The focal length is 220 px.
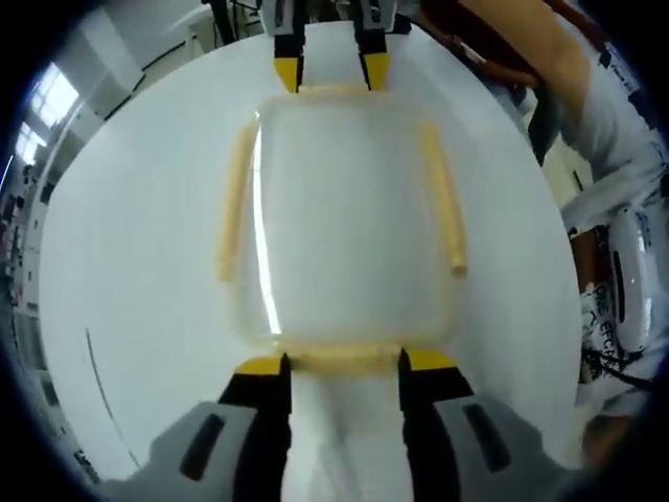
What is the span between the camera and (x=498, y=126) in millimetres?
164

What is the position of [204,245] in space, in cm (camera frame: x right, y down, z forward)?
(-9.6, -0.3, 13.5)

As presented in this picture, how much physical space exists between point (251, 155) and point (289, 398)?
0.164m

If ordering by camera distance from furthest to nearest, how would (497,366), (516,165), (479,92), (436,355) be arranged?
(479,92), (516,165), (497,366), (436,355)

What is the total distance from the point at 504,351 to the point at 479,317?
0.040 meters

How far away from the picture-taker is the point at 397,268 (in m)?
0.130

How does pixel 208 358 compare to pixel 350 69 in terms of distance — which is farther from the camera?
pixel 350 69

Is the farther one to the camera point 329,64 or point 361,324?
point 329,64

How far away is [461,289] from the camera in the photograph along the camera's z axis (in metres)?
0.127

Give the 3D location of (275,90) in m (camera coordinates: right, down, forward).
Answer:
(-0.065, -0.160, 0.172)

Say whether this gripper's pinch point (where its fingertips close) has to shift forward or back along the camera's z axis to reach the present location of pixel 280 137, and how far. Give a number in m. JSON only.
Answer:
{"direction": "forward", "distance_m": 0.030}

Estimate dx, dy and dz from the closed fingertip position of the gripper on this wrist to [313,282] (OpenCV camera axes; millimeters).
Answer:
(-13, -31, 5)

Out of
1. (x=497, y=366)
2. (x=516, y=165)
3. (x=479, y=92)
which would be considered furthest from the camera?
(x=479, y=92)

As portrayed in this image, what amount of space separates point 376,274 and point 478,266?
0.073 metres

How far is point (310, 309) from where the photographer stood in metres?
0.125

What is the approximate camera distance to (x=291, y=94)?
0.169 metres

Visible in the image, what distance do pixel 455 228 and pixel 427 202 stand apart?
0.088 feet

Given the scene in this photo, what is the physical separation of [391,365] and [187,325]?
0.455ft

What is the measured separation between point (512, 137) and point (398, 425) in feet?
0.940

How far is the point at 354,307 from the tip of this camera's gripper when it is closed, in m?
0.020

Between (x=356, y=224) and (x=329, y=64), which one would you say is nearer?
(x=356, y=224)

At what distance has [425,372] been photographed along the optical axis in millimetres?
76

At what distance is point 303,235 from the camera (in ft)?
0.445

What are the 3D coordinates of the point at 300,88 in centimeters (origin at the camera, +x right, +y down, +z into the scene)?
(-3.9, -15.8, 17.1)

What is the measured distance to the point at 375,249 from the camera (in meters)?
0.133

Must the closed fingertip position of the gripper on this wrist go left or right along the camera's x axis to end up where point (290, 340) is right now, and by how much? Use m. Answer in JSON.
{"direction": "left", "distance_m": 0.027}

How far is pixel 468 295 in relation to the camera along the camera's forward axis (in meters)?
0.126
